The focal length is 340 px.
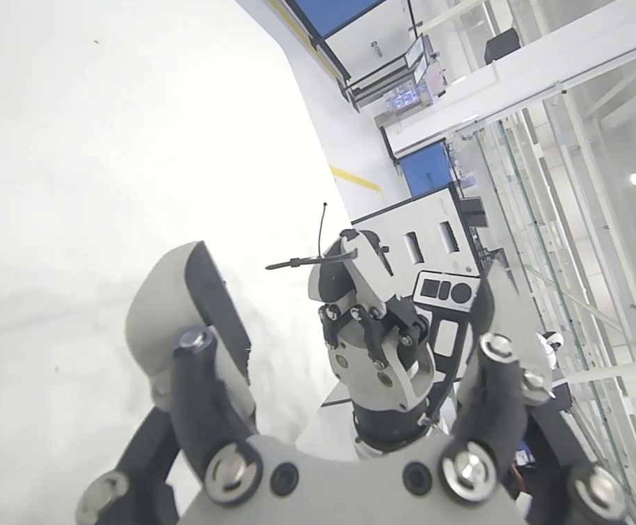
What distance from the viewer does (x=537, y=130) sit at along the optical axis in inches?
157.18

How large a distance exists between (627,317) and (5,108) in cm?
537.1

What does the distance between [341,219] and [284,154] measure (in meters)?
0.17

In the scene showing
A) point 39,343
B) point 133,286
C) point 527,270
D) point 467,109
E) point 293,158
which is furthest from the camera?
point 527,270

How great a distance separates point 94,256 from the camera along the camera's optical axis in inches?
7.98

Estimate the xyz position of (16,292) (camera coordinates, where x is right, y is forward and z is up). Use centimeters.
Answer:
(-14.5, 16.7, -1.4)

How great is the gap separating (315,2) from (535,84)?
2273 millimetres

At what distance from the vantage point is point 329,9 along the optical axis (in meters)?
2.25

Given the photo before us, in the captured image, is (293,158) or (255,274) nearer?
(255,274)

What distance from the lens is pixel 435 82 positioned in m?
3.74

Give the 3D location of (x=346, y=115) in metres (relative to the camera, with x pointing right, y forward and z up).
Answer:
(0.282, 2.998, 1.421)

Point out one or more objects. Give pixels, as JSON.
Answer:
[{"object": "zip tie", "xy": [300, 263]}]

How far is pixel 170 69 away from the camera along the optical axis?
31.4cm

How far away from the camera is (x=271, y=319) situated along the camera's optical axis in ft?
1.06

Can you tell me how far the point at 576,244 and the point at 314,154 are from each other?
489.7 cm

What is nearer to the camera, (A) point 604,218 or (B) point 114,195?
(B) point 114,195

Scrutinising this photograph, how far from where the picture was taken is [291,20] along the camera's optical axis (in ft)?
7.25

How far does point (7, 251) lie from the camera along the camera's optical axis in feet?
0.55
